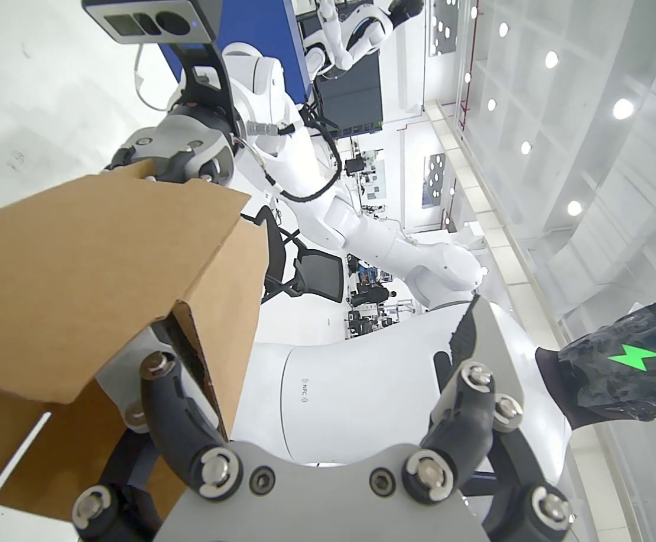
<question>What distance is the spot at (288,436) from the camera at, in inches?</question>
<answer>17.6 inches.</answer>
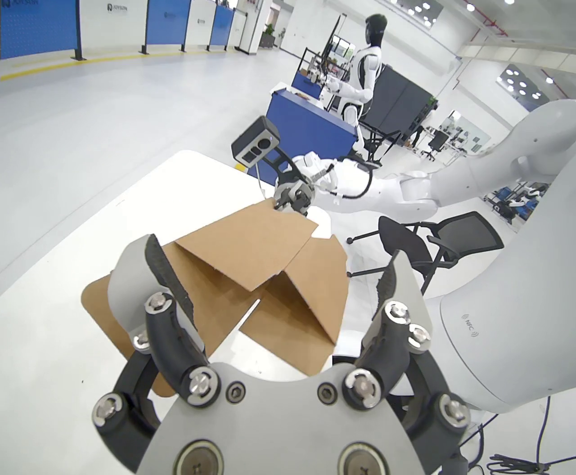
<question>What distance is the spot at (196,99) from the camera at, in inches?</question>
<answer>111.6 inches.</answer>
